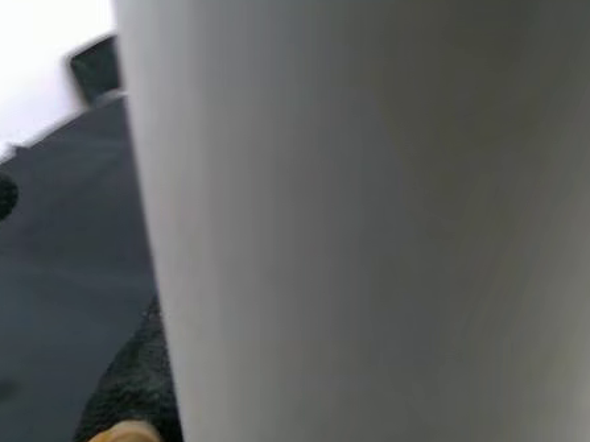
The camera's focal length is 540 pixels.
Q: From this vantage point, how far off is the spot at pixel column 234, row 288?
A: 55mm
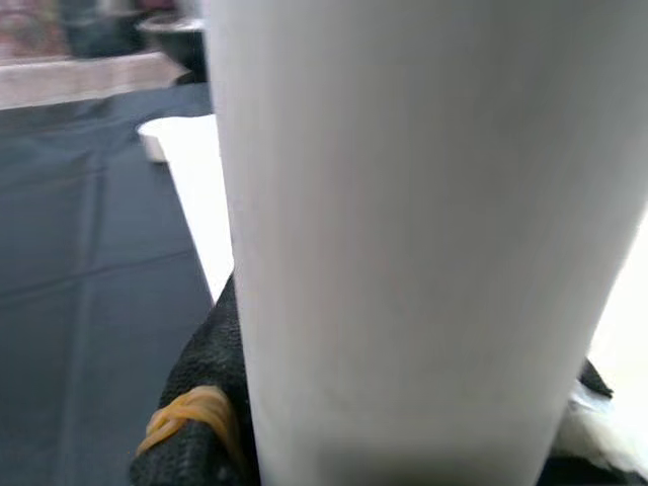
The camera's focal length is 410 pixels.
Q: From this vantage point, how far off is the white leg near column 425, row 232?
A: 47mm
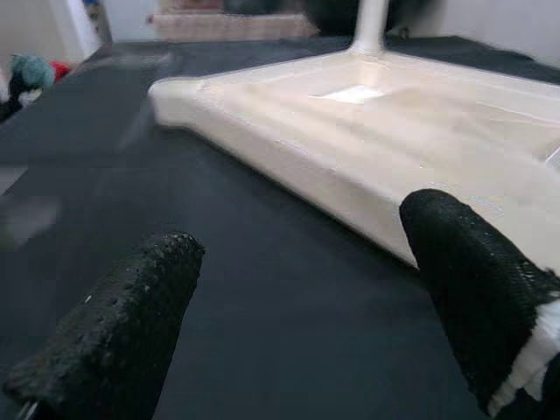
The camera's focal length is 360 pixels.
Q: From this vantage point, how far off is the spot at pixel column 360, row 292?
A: 174mm
